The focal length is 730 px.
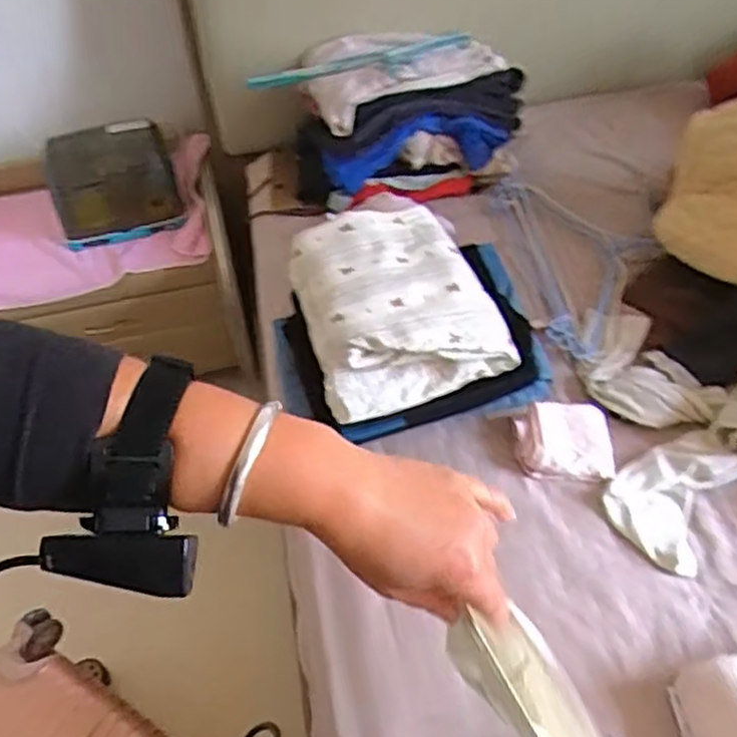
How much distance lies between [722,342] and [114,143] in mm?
1184

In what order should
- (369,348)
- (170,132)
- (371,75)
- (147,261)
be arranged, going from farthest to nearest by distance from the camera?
(170,132) > (147,261) > (371,75) > (369,348)

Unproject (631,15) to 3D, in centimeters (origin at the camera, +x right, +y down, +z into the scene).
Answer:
(49.5, -66.5, 137.4)

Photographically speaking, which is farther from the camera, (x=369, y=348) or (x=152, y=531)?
(x=369, y=348)

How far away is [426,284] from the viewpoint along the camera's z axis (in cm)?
87.9

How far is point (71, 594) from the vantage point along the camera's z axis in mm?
1201

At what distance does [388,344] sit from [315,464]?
1.515 ft

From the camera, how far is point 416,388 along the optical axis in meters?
0.844

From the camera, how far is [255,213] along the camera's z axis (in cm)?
131.7

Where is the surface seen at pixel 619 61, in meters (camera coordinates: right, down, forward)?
(0.504, -0.617, 1.467)

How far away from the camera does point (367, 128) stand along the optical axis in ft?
3.728

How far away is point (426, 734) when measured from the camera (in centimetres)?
68.3

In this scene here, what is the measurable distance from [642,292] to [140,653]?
98.9 cm

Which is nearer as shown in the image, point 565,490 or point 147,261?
point 565,490

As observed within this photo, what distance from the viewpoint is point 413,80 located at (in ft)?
3.627

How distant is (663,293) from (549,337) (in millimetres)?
172

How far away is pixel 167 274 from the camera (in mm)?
1444

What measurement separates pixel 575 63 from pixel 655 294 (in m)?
0.656

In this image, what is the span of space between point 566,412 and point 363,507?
0.591 m

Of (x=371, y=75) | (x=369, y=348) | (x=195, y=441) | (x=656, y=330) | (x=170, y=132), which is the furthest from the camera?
(x=170, y=132)

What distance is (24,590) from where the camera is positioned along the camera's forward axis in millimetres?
1184

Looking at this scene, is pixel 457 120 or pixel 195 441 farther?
pixel 457 120

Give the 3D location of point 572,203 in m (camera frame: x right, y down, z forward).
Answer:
(0.335, -0.273, 1.200)
